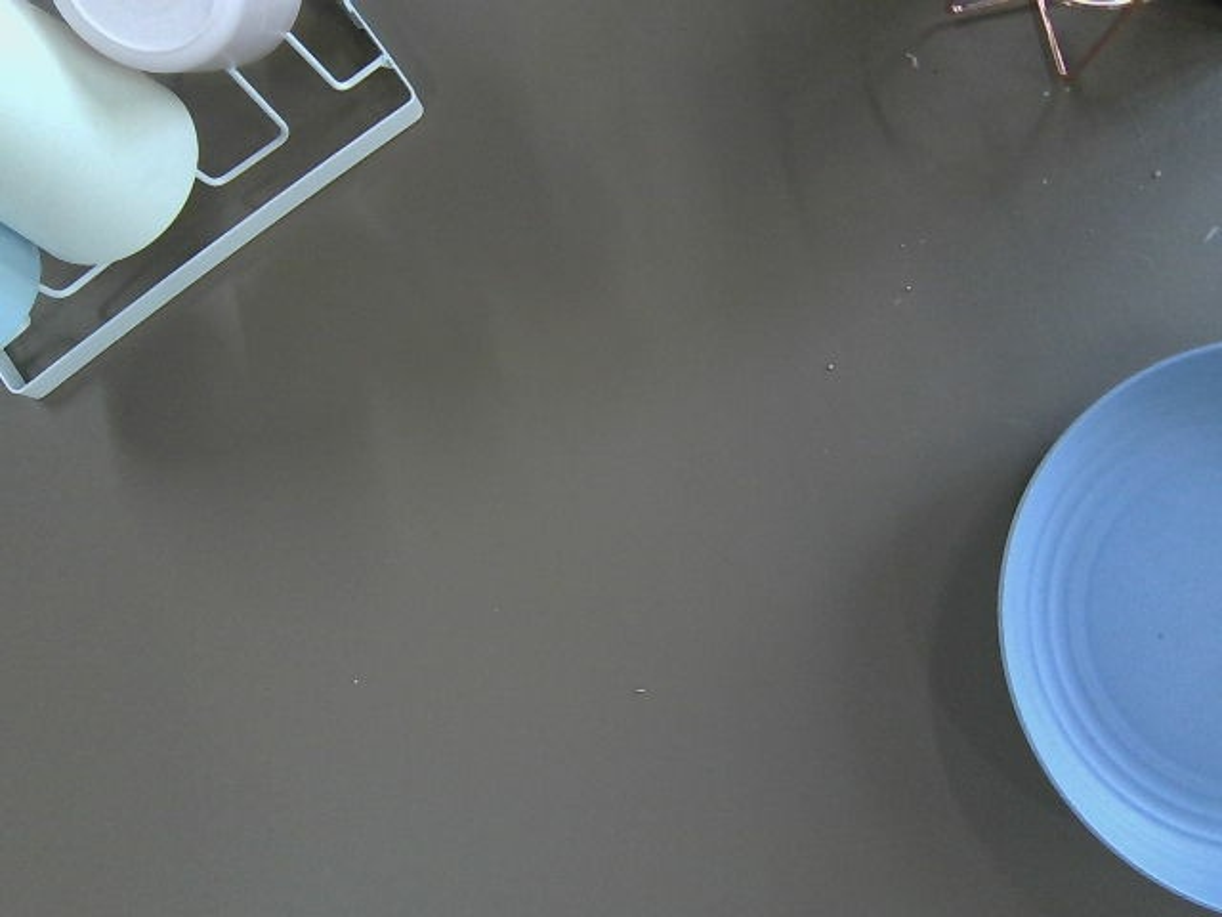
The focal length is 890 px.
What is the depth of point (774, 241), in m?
0.396
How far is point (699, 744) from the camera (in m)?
0.374
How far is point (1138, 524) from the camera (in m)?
0.370
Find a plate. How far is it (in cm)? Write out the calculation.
Position in the image: (1129, 633)
Edge pixels: (1109, 392), (1109, 847)
Size in the image = 847 - 392 = 455 px
Real size: about 17.6 cm
Depth = focal length * real size / size in the image = 890 * 17.6 / 455 = 34.4 cm
